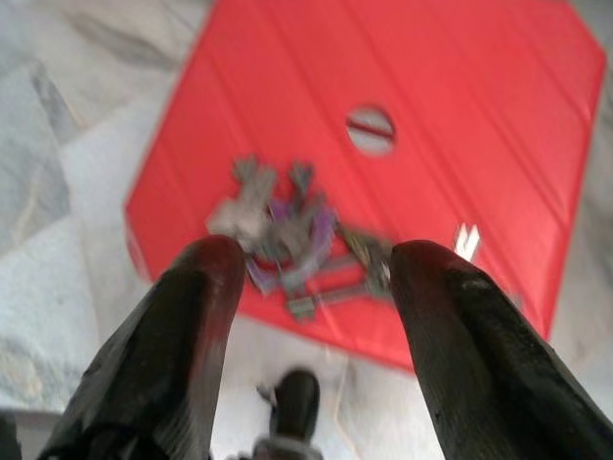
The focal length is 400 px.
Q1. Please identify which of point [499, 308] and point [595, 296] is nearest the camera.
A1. point [499, 308]

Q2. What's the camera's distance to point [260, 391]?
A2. about 63.1 cm

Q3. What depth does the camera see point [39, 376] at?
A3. about 66.1 cm

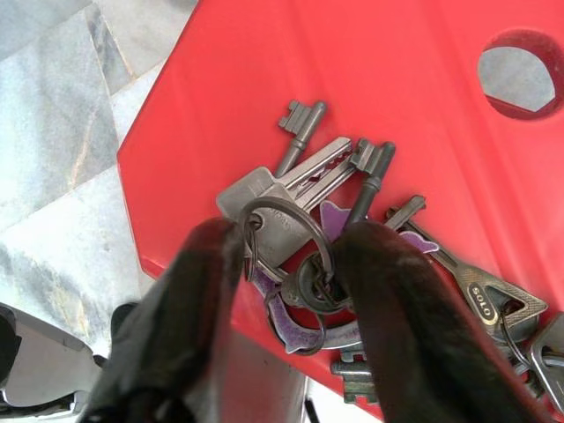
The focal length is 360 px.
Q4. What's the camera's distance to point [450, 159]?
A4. about 12.1 cm

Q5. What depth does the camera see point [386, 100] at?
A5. about 12.5 cm

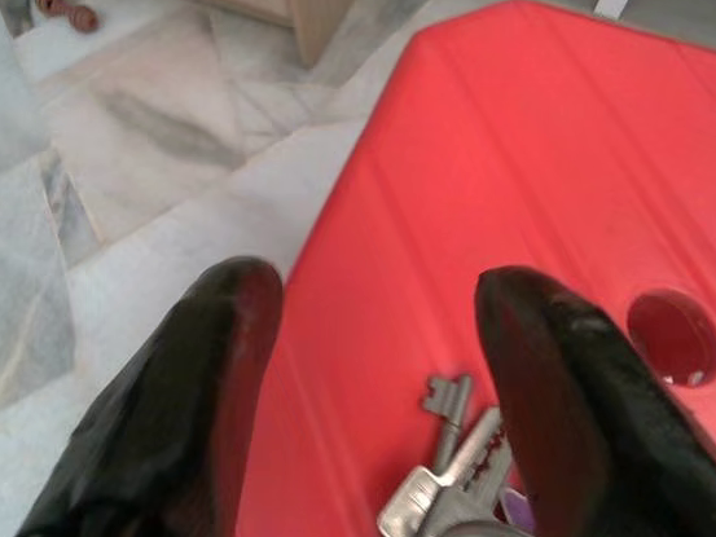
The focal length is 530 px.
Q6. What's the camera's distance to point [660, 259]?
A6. about 18.2 cm

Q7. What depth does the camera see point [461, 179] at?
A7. about 19.5 cm

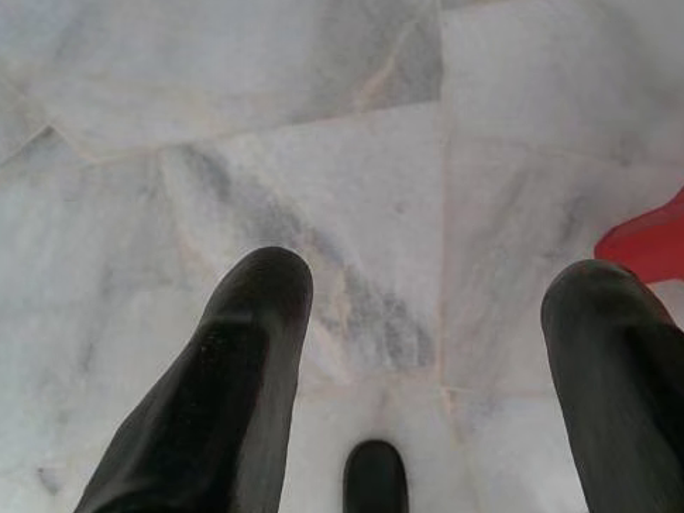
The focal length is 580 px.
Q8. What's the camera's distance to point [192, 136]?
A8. about 72.0 cm

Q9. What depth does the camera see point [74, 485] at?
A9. about 63.4 cm

